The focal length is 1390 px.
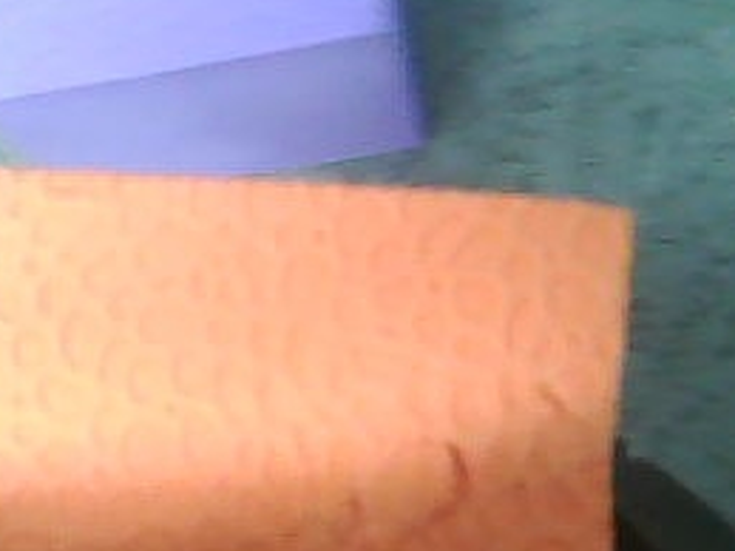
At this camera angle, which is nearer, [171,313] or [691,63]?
[171,313]

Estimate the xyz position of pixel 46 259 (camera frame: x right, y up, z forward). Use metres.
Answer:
(-0.026, 0.001, 0.109)

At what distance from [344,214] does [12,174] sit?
0.028m

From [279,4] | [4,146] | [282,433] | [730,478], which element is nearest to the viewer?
[282,433]

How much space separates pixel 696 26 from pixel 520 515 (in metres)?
0.153

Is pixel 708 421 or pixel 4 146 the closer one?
pixel 708 421

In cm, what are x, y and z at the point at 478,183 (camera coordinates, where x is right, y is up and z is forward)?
(1.8, 1.6, 23.6)

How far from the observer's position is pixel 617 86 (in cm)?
23.6

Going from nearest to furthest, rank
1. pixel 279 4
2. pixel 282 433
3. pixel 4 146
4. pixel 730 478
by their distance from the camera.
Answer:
pixel 282 433
pixel 279 4
pixel 730 478
pixel 4 146

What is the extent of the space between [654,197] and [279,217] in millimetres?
135

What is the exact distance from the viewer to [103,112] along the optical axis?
0.638 feet

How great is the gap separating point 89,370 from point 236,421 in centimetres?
1.2

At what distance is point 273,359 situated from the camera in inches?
4.12

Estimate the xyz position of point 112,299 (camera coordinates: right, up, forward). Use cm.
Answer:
(-2.0, -0.2, 10.7)

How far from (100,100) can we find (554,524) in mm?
111

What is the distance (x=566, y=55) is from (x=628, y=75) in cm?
1.1

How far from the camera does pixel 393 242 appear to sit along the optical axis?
10.7 centimetres

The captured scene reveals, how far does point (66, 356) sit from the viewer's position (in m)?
0.106

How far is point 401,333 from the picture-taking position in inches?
4.13

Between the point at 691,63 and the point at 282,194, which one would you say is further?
the point at 691,63

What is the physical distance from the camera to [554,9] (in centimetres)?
23.9

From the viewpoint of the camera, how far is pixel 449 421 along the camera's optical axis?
10.3 centimetres

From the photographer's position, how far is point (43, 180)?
0.368 ft
